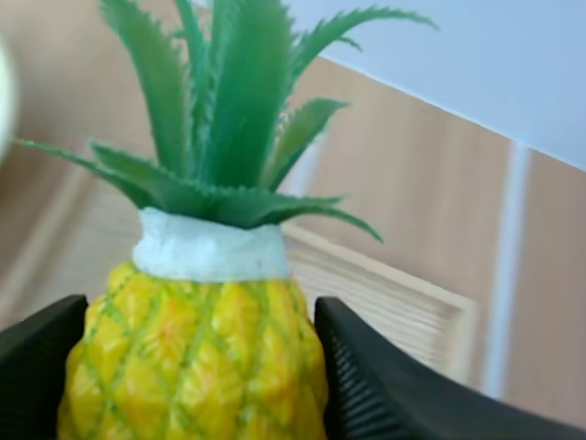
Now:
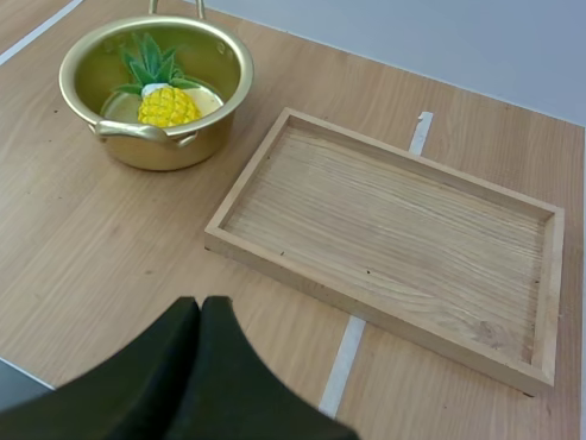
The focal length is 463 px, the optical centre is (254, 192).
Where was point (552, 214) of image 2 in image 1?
[459, 310]
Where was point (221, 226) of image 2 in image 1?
out of view
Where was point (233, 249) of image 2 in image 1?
out of view
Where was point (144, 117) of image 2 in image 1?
out of view
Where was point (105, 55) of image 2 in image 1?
out of view
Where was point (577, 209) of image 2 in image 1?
[487, 277]
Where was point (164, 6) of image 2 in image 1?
out of view
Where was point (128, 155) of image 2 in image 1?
out of view
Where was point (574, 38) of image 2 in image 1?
[524, 41]
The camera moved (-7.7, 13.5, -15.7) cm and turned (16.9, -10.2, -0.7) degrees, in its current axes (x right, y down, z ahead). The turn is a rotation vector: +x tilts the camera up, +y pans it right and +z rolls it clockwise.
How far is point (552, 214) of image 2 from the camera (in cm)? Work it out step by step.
Match in image 1: (459, 310)
Lens distortion: small
With the camera's turn undone = (459, 310) rotated by (-16.9, 10.2, 0.7) degrees = (605, 501)
Parallax in y = 501 - 214 = 287 px
Pixels from centre = 501 - 192 = 309 px
Depth = (focal length * move down - pixels from centre * move ahead) / parallax = (463 * 13.5 - 309 * (-15.7)) / 287 = (6250.5 - (-4851.3)) / 287 = 11101.8 / 287 = 38.7 cm
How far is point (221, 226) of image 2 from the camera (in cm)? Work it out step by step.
Match in image 1: out of view, so can't triangulate
Depth by eye: about 36.8 cm
